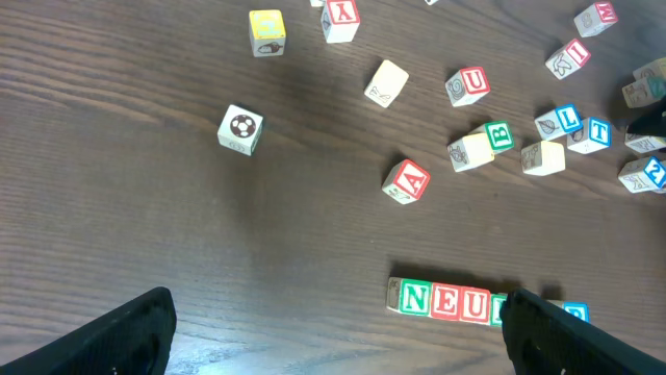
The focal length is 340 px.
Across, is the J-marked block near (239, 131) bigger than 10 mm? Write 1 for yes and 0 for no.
1
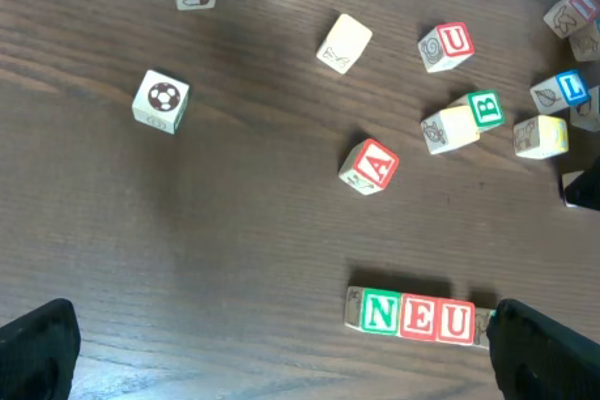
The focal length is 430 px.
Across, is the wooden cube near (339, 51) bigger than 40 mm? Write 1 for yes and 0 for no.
0
